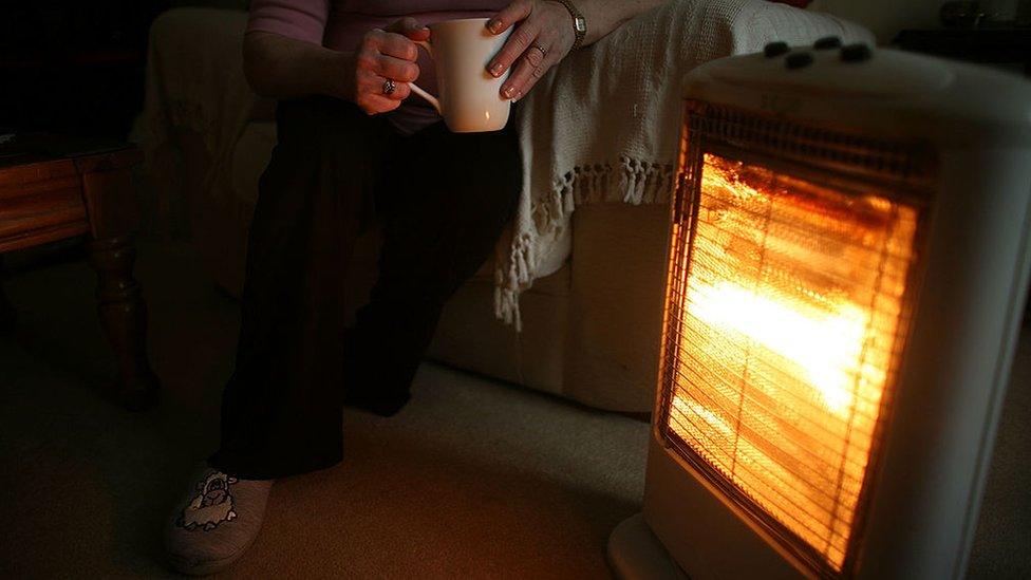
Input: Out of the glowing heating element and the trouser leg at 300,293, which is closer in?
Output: the glowing heating element
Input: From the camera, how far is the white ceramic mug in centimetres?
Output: roughly 94.4cm
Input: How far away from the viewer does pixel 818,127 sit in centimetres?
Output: roughly 73.4cm
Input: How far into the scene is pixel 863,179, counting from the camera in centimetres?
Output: roughly 71.5cm
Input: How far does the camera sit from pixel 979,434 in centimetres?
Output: roughly 72.3cm
